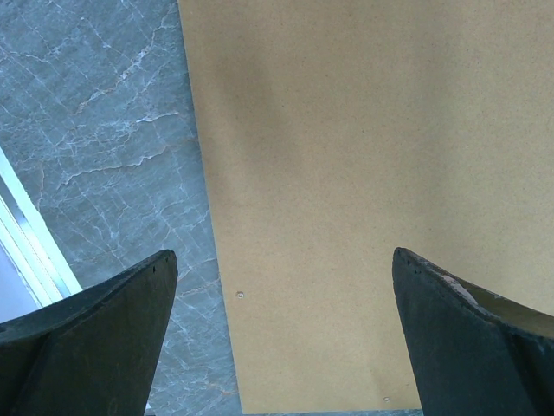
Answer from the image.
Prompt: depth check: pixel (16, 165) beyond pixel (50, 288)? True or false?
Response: false

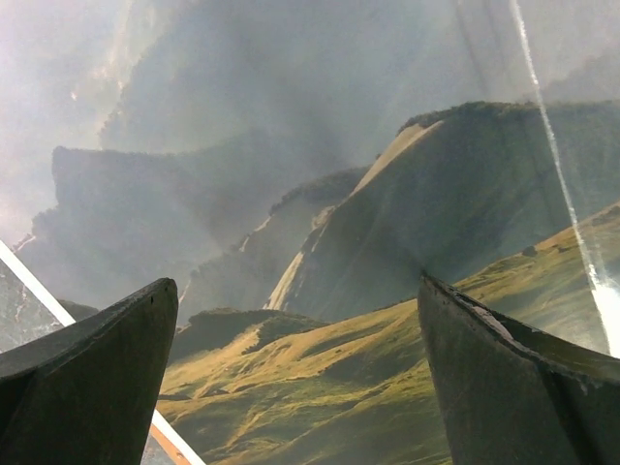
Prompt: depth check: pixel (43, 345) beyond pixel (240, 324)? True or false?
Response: false

